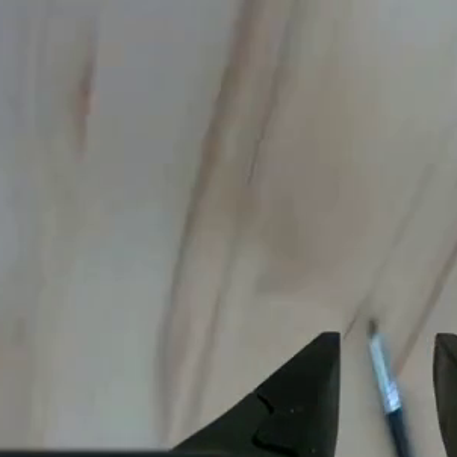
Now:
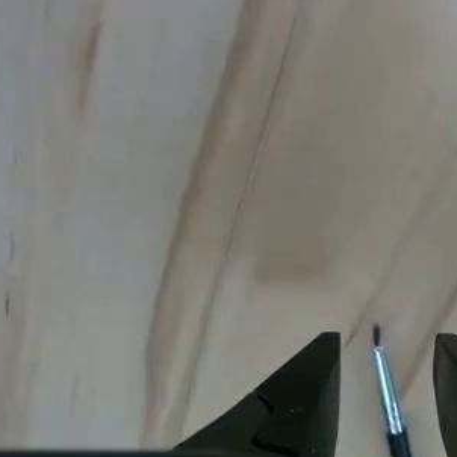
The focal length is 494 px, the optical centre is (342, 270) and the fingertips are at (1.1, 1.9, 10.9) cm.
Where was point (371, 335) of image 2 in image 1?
[367, 326]
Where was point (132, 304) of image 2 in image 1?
[141, 316]
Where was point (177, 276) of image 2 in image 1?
[185, 285]
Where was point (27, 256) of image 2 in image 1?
[31, 281]
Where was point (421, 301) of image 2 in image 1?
[411, 293]
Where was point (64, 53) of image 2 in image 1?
[58, 91]
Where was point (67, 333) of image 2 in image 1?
[79, 349]
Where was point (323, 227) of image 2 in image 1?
[320, 232]
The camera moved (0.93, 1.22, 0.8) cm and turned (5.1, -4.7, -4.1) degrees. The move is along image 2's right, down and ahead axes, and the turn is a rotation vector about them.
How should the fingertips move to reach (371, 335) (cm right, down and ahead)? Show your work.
Match in image 1: (367, 326)
Lens distortion: small
Corrected for the turn = (367, 326) rotated by (-5.1, 4.7, 4.1) degrees = (403, 375)
Parallax in y = 375 - 335 = 40 px
Pixels from centre = 375 - 270 = 105 px
Depth = (focal length · move down - pixels from centre · move ahead) / parallax = (494 · 1.22 - 105 · 0.8) / 40 = (602.68 - 84) / 40 = 518.68 / 40 = 13.0 cm
Right of the camera = (x - centre x) · depth / focal length = (371 - 342) · 13.0 / 494 = 0.8 cm
Down from the camera = (y - centre y) · depth / focal length = (335 - 270) · 13.0 / 494 = 1.7 cm
From the fingertips = (right, down, depth) - fingertips = (0.8, 1.7, 13.0) - (1.1, 1.9, 10.9) = (-0.3, -0.2, 2.1) cm
Between the fingers? no
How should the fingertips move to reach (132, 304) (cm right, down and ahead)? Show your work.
Match in image 1: (141, 316)
Lens distortion: small
Corrected for the turn = (141, 316) rotated by (-5.1, 4.7, 4.1) degrees = (181, 346)
Parallax in x = 181 - 132 = 49 px
Pixels from centre = 181 - 342 = -161 px
Depth = (focal length · move right - pixels from centre · move ahead) / parallax = (494 · 0.93 - (-161) · 0.8) / 49 = (459.42 - (-128.8)) / 49 = 588.22 / 49 = 12.0 cm
Right of the camera = (x - centre x) · depth / focal length = (132 - 342) · 12.0 / 494 = -5.1 cm
Down from the camera = (y - centre y) · depth / focal length = (304 - 270) · 12.0 / 494 = 0.8 cm
From the fingertips = (right, down, depth) - fingertips = (-5.1, 0.8, 12.0) - (1.1, 1.9, 10.9) = (-6.2, -1.1, 1.1) cm
Between the fingers? no
